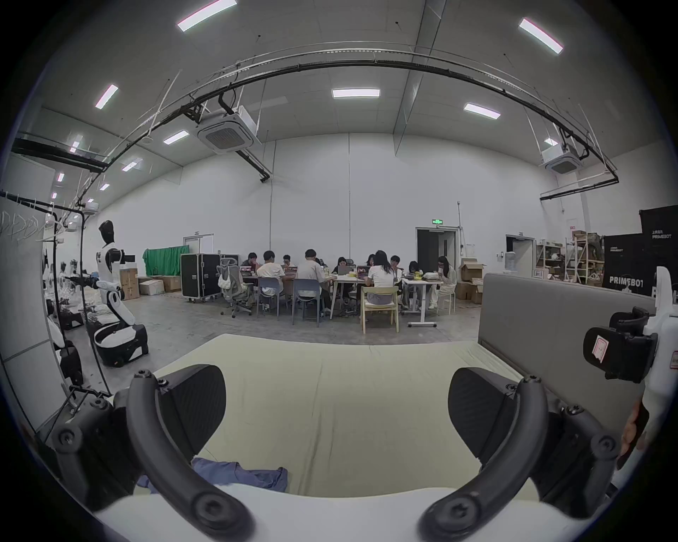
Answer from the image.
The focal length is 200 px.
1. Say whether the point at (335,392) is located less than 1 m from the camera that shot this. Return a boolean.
true
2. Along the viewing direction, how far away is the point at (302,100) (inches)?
158.5 in
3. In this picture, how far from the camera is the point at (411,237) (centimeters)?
587.2 cm
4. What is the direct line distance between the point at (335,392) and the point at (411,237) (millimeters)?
5774 mm
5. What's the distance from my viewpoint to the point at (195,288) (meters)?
4.261 m
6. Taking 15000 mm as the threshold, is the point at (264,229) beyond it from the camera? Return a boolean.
false
